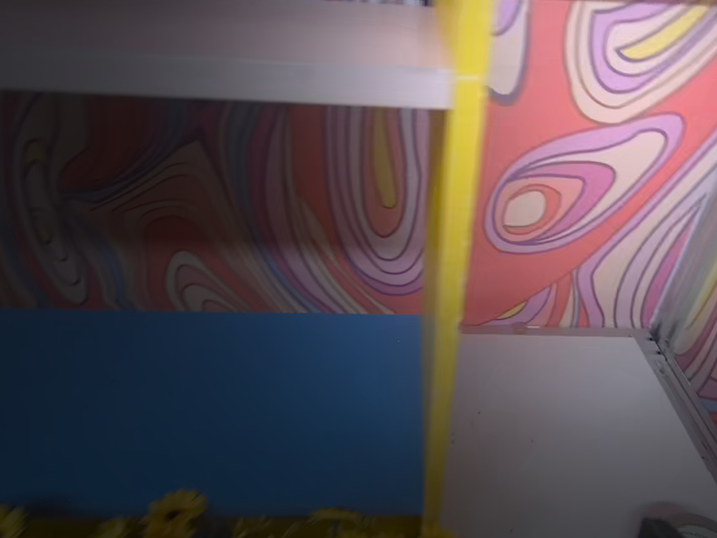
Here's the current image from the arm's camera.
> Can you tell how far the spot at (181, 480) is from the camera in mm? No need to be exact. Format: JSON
{"answer_mm": 333}
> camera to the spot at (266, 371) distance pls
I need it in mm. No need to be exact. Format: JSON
{"answer_mm": 416}
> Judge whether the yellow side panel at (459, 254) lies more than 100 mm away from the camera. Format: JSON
{"answer": true}
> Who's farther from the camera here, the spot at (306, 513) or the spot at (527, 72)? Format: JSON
{"answer": "spot at (527, 72)"}
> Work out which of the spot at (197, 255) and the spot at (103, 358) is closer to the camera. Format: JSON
{"answer": "spot at (103, 358)"}
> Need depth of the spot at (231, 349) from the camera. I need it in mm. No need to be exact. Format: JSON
{"answer_mm": 445}
